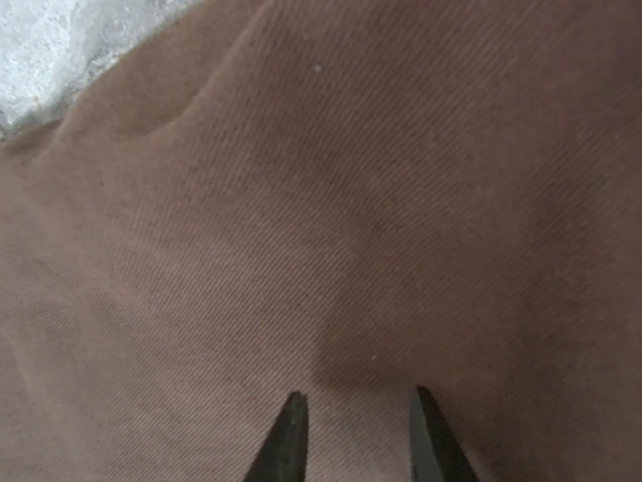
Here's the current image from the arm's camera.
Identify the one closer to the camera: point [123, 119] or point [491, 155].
point [491, 155]
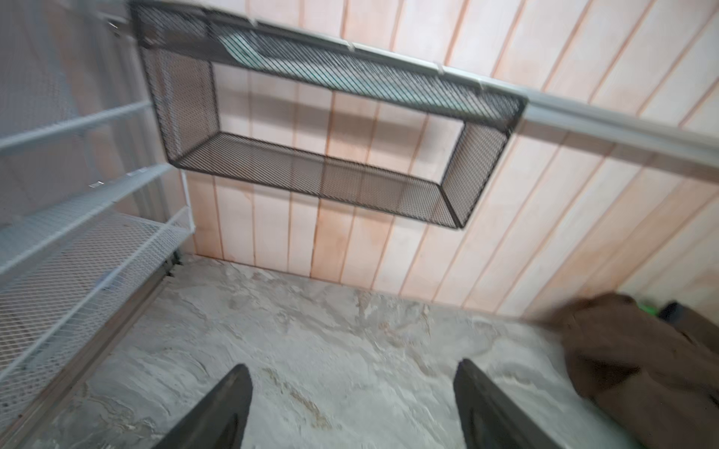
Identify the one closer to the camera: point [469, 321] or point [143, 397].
point [143, 397]
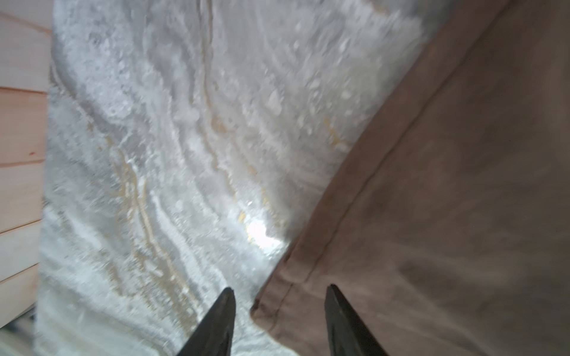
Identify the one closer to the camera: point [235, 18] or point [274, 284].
point [235, 18]
